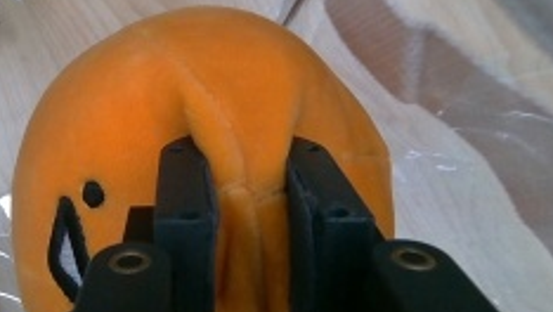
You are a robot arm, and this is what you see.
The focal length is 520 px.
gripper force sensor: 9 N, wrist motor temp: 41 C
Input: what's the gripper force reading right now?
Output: 9 N
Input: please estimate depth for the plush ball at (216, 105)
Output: I'd say 9.6 centimetres.
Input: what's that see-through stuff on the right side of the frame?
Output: clear plastic sheet or bag
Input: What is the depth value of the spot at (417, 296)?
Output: 6.7 centimetres or so.
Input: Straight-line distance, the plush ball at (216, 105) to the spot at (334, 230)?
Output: About 3.4 centimetres, straight-line.
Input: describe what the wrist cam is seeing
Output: A black two-finger gripper is pinching a rounded orange plush toy over a light wood-look surface, with clear plastic off to the right.
